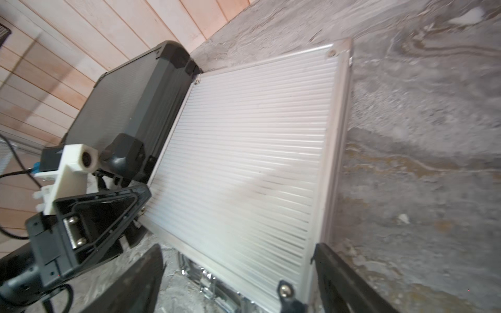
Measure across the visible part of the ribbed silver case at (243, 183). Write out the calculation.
True size ≈ 20.6 cm
Edges: (221, 279), (274, 57)
Size in the image = √((274 − 221)² + (279 − 57)²) = 228 px
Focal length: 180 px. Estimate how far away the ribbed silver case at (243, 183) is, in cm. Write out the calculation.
Distance = focal length × true size / size in the image = 180 × 20.6 / 228 = 16.3 cm
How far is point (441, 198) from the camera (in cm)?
13.3
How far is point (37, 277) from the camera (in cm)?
16.1
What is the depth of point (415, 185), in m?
0.14
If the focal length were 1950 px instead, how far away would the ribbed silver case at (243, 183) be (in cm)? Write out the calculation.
Distance = focal length × true size / size in the image = 1950 × 20.6 / 228 = 176.2 cm
